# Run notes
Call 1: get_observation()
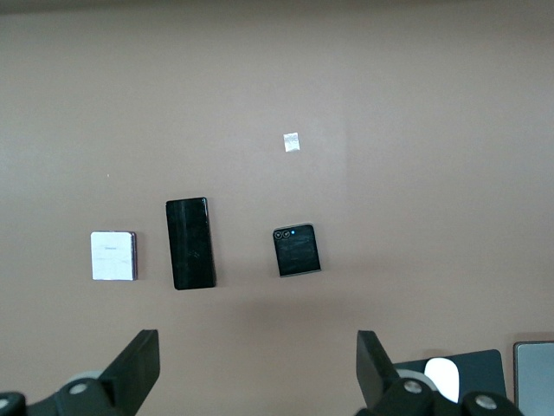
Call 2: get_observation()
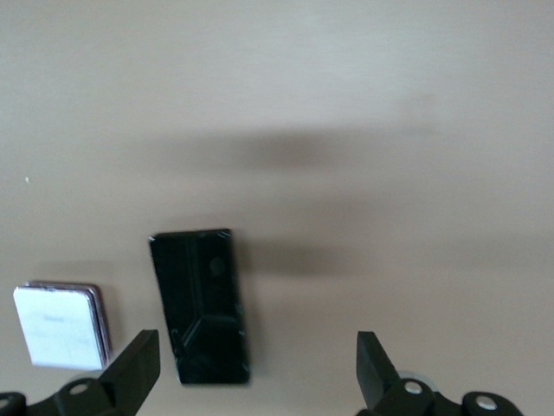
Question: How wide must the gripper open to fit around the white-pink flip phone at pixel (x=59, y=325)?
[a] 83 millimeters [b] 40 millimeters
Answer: a

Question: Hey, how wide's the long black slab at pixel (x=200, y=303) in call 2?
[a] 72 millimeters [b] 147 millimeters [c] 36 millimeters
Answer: a

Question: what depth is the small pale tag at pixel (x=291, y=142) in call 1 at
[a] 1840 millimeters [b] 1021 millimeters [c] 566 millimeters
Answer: c

